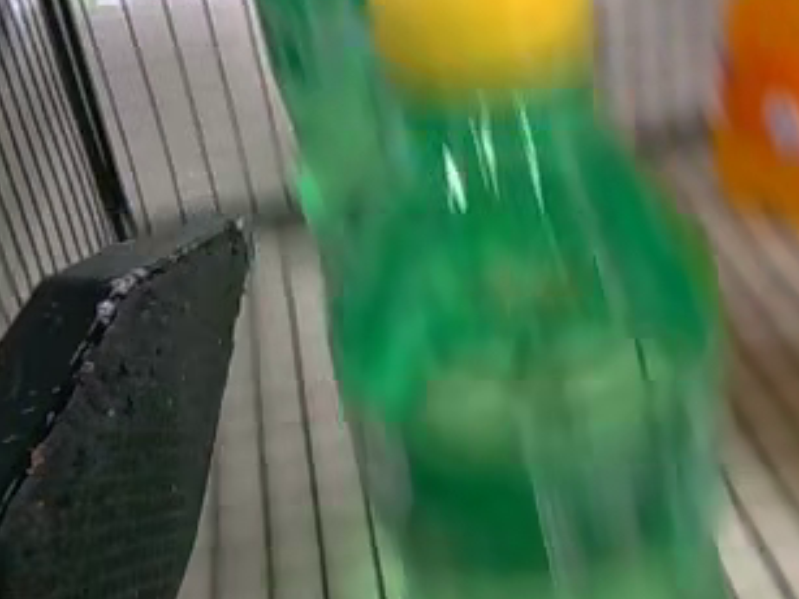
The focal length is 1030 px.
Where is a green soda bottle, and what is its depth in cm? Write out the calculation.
Location: (553, 394)
Opposite edges: (337, 356), (720, 346)
Size in the image = √((720 - 337)² + (356 - 346)²) = 383 px
Actual size ≈ 5.8 cm
Distance = focal length · actual size / size in the image = 1030 · 5.8 / 383 = 15.6 cm
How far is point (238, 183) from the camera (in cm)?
38.6
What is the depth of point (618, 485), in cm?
15.4
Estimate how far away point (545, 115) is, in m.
0.14
